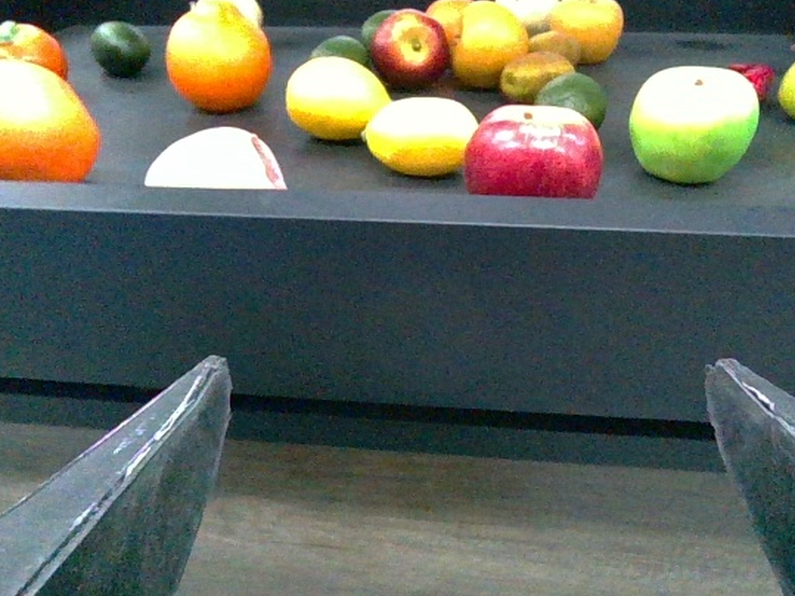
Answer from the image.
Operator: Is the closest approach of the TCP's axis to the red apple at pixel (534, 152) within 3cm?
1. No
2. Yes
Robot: 1
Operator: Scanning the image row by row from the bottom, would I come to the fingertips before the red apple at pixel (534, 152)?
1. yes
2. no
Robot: 1
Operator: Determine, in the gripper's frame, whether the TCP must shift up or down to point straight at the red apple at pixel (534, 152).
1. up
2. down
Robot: 2
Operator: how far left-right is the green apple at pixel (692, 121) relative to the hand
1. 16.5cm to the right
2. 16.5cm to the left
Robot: 1
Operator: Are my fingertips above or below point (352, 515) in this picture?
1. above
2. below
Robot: 1
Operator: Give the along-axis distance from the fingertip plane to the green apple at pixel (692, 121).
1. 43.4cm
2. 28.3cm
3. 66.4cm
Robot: 2
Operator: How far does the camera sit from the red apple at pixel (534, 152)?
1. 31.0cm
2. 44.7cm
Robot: 1
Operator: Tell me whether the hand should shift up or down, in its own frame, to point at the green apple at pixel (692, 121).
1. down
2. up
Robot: 1
